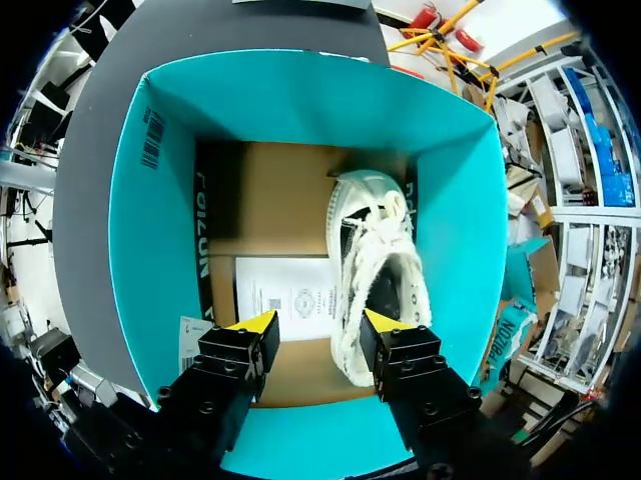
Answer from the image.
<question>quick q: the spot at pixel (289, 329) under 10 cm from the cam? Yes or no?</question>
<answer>no</answer>
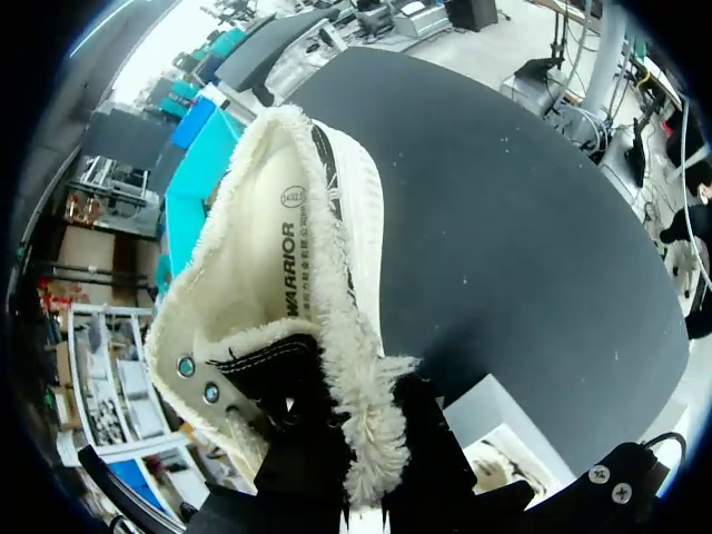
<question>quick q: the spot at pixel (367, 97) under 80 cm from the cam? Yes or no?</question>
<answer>yes</answer>
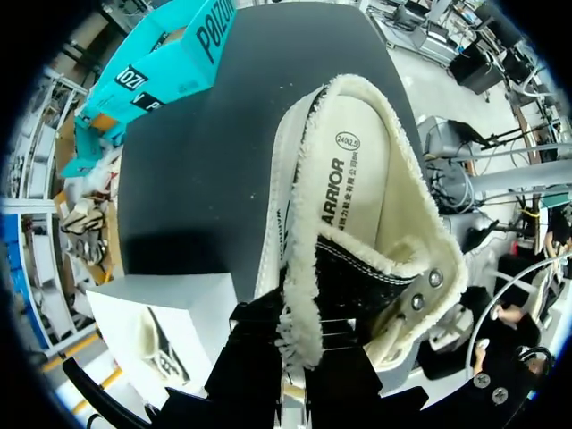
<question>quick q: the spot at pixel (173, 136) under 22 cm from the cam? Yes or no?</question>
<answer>no</answer>
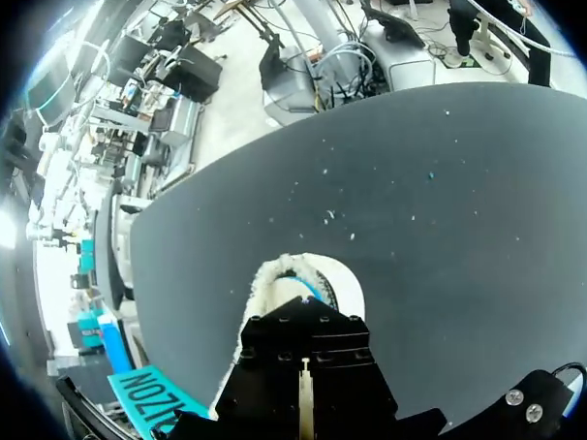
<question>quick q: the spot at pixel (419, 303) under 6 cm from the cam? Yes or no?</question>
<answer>no</answer>
